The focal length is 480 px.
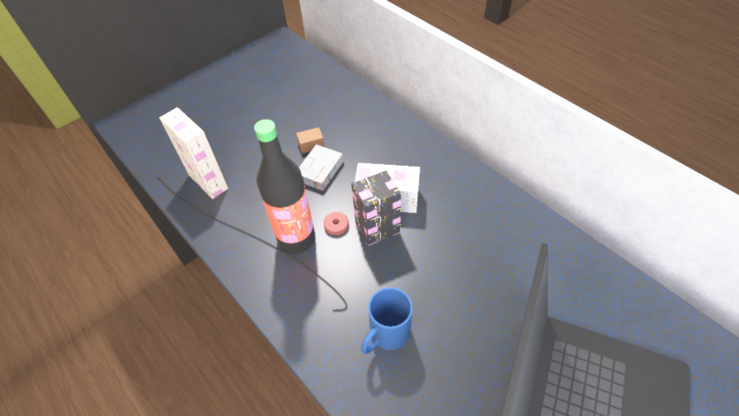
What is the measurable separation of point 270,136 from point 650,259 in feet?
2.550

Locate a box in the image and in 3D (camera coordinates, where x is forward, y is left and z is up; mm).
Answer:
[320, 167], at (1024, 105, 87)

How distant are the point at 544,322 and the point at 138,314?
135.4 cm

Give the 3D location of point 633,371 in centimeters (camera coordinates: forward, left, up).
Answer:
(76.2, -42.0, -26.0)

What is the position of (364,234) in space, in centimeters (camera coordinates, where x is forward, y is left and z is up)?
(91.4, 0.9, -5.0)

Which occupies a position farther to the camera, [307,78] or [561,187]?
[307,78]

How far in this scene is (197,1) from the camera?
1.171 m

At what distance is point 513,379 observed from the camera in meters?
0.566

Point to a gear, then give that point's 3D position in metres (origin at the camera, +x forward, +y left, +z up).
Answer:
(334, 219), at (0.960, 0.070, -0.024)

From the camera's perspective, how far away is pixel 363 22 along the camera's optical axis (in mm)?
1229

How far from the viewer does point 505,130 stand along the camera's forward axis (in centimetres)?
106.0

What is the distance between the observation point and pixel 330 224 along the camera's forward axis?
0.951 meters

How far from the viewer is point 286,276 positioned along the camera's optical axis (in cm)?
90.0

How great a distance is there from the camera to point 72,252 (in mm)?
1767

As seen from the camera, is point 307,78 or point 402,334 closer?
point 402,334

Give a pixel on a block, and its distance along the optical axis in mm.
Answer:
(310,139), 1067 mm

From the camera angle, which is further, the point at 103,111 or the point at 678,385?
the point at 103,111

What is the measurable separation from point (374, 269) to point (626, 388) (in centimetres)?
45.1

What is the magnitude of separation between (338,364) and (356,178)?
35.1 centimetres

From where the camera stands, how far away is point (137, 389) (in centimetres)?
146.1
